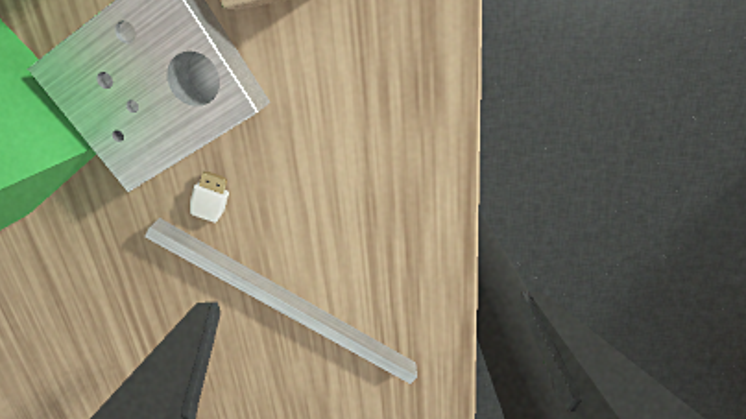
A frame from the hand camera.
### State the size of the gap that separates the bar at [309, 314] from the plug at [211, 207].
~0.8 inches

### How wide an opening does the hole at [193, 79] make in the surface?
~1.0 inches

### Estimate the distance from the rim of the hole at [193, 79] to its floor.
~1.0 inches

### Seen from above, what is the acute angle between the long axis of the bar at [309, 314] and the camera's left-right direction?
~35°

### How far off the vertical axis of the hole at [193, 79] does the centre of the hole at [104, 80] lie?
~1.7 inches

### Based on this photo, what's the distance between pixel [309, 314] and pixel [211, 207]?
~3.6 inches

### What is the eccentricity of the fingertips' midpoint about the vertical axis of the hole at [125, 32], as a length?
~5.3 inches

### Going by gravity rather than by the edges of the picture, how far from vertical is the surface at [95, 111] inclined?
~90°

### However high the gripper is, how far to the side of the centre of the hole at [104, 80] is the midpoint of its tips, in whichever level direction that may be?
~5.4 inches

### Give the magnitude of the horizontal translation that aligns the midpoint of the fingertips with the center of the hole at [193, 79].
~3.9 inches

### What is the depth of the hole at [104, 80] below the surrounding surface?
~0.2 inches

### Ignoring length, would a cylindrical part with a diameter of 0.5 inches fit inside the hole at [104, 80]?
No

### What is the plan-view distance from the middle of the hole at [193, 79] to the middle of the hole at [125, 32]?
~1.4 inches

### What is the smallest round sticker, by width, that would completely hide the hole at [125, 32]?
~0.4 inches

